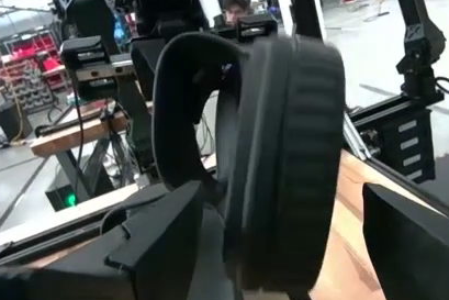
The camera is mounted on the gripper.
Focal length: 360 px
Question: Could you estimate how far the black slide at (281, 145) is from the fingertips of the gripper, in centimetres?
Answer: about 2.0 centimetres

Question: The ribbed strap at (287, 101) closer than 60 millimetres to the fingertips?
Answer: yes

